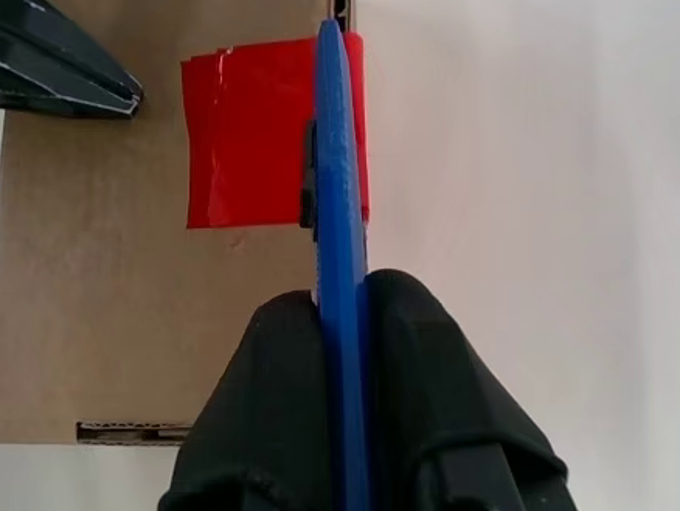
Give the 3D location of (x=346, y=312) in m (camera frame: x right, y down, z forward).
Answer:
(0.001, 0.007, 0.077)

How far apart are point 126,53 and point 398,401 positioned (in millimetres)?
121

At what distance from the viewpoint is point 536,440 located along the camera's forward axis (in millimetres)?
63

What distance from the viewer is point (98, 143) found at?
146 mm

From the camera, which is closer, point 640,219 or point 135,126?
point 135,126

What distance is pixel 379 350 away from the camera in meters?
0.074

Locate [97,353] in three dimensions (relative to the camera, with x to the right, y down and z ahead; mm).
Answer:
(-57, 23, 139)

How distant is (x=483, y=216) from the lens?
0.647 feet

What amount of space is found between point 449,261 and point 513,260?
0.020m

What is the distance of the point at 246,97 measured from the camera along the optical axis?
0.143 meters

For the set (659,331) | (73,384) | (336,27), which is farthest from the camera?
(659,331)

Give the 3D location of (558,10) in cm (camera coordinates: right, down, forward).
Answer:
(7.3, -8.2, 20.7)

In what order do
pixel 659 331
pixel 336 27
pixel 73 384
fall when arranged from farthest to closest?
pixel 659 331
pixel 73 384
pixel 336 27

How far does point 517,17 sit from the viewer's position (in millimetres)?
208

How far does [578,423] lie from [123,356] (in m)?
0.131

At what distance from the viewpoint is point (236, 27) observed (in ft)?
0.479

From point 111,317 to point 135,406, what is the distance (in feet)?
0.070

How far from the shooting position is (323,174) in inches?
3.55

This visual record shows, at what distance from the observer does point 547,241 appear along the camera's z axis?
19.4 centimetres

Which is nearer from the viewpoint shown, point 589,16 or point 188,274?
point 188,274

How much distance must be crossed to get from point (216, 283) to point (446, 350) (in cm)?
8.2

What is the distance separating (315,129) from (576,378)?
0.423 feet

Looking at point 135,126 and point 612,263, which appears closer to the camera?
point 135,126
